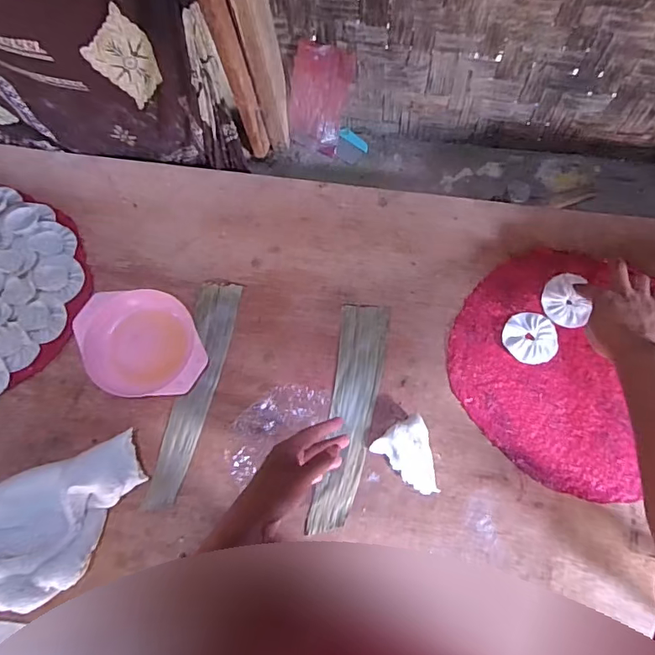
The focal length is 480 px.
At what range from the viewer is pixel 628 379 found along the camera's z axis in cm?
47.4

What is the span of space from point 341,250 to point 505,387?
0.304m

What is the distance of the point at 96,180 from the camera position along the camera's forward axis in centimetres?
76.9

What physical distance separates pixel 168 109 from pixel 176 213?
0.150m

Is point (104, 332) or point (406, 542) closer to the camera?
point (406, 542)

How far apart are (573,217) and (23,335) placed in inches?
31.85

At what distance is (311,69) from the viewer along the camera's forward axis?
741 mm

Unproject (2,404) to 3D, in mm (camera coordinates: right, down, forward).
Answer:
(-437, 104, 670)

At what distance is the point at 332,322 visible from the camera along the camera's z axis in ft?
2.201

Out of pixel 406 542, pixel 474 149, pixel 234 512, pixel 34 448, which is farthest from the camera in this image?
pixel 474 149

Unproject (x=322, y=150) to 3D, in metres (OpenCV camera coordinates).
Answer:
(-0.008, -0.321, 0.859)

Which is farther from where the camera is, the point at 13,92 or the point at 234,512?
the point at 13,92

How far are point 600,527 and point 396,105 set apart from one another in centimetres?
69.9

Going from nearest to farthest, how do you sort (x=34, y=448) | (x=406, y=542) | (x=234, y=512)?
(x=234, y=512) < (x=406, y=542) < (x=34, y=448)

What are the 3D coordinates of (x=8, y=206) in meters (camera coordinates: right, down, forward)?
(-0.486, -0.187, 0.753)

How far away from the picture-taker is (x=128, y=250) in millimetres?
733

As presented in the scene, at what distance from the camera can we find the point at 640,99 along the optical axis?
692 mm

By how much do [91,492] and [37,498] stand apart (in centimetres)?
6.3

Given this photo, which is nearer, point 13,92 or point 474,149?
point 13,92

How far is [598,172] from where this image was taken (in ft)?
2.649

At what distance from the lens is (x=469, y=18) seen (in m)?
0.624

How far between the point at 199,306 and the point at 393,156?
43.8 centimetres

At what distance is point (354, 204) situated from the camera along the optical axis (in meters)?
0.729
